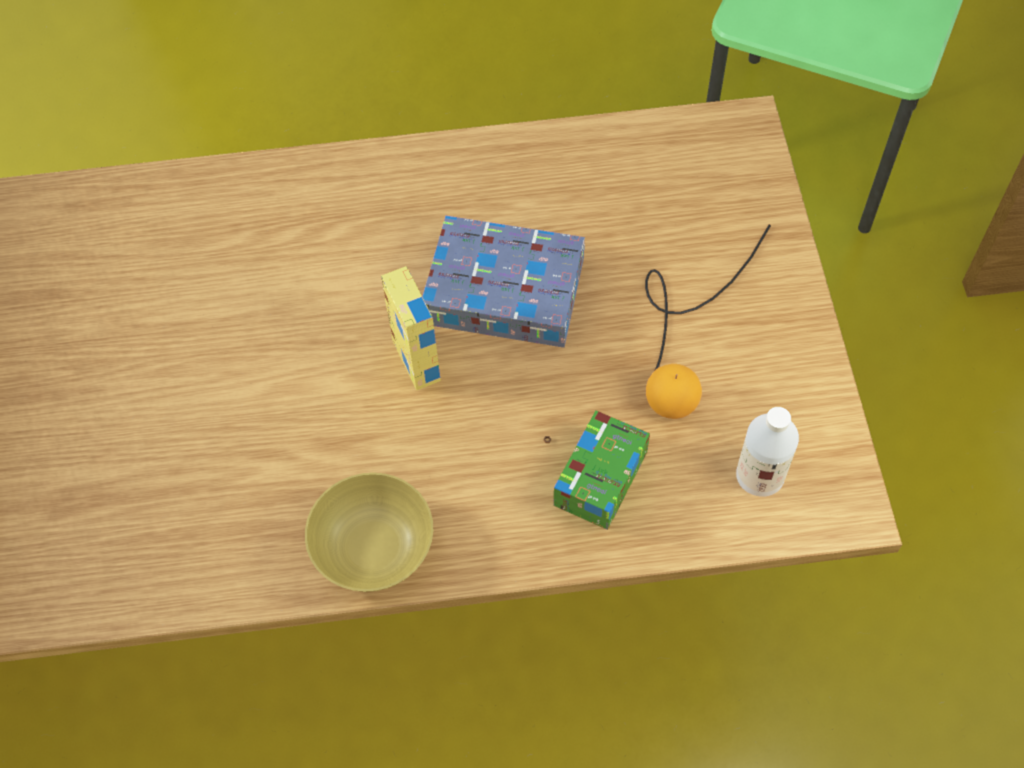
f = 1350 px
Q1. whether the point at (352, 30) is farther from the viewer than the box located at (504, 280)
A1. Yes.

Q2. Checking: how far is the point at (680, 401) from my camera right now?
A2. Around 188 cm.

Q3. Let me know the depth of the point at (666, 664).
A3. Around 249 cm.

Q4. Let me know the depth of the point at (555, 397).
A4. Around 196 cm.

Q5. Find the depth of the point at (827, 570).
A5. Around 257 cm.

Q6. quick q: the point at (444, 237) under 83 cm from the cam?
A6. No.

Q7. Tell me the distance between the camera and the point at (953, 725).
A7. Around 242 cm.

Q8. Find the real distance, not the image one, between the box located at (504, 280) and the point at (352, 30).
A8. Around 153 cm.

